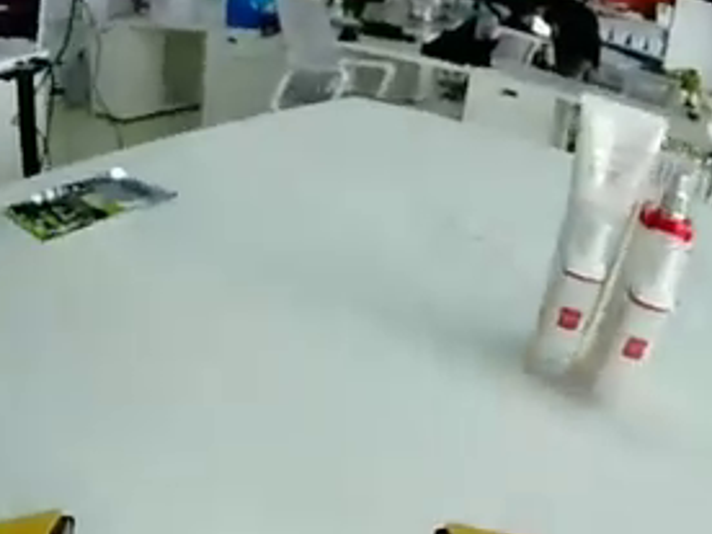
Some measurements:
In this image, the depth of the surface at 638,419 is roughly 33.5 cm.
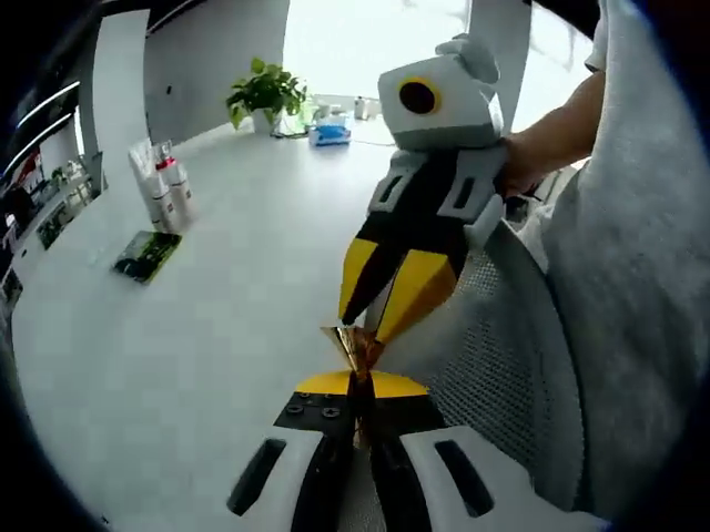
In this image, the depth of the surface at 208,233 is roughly 33.9 cm.
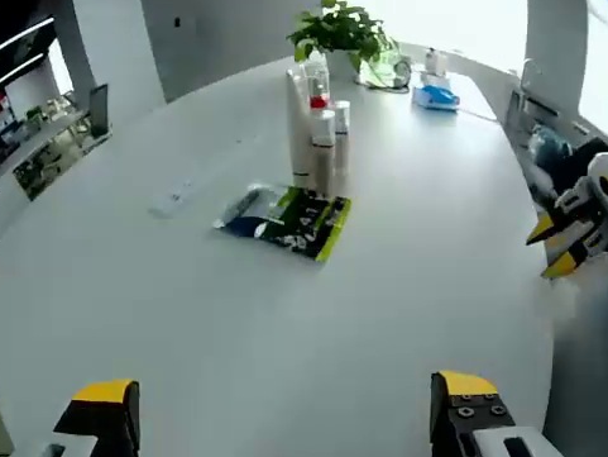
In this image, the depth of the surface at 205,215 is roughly 36.7 cm.
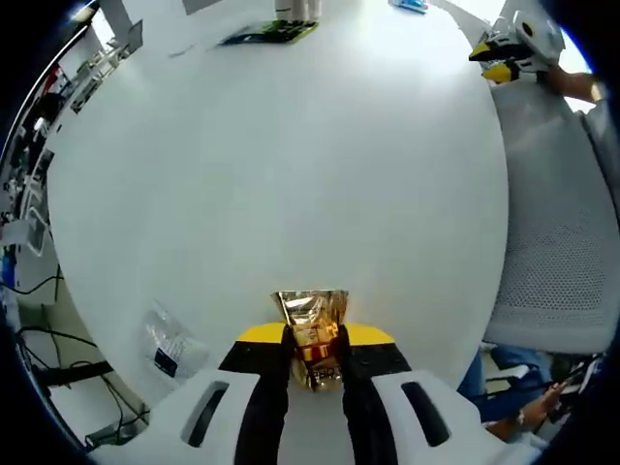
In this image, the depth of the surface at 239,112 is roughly 16.6 cm.
